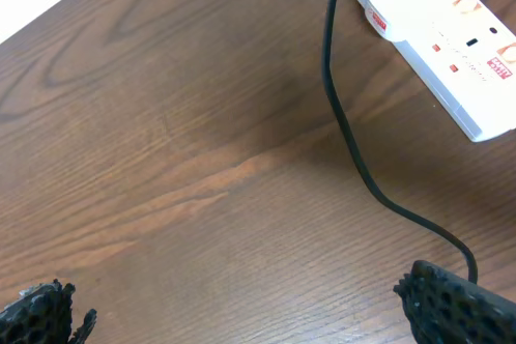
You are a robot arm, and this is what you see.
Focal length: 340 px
With respect to the gripper tips, the lateral displacement of the white adapter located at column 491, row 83 is 20 centimetres to the right.
In the gripper's forward direction, the gap from the tips to the white adapter measures 19 centimetres.
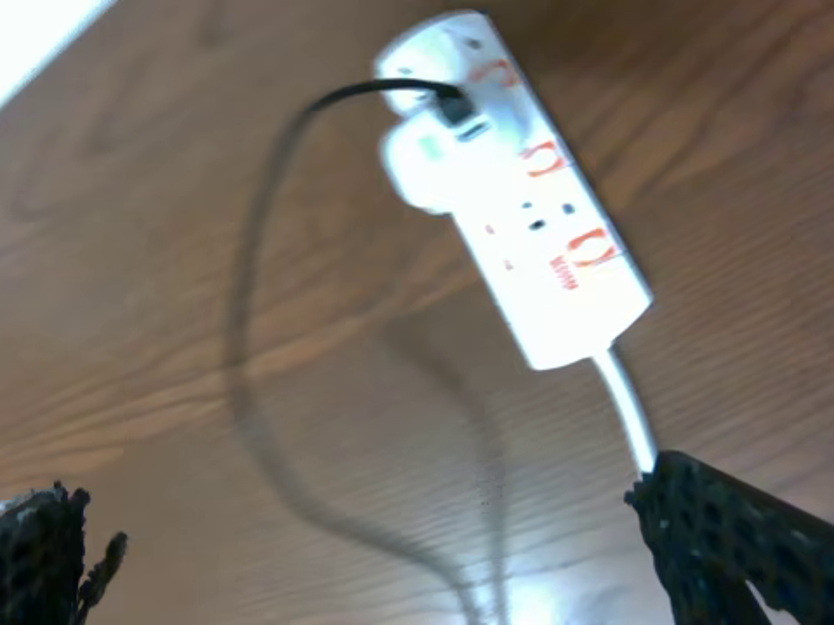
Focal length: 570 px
With respect to the gripper tips, the lateral displacement of the white adapter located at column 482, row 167 is 7 centimetres to the right.
In the gripper's forward direction, the gap from the tips to the white adapter measures 21 centimetres.
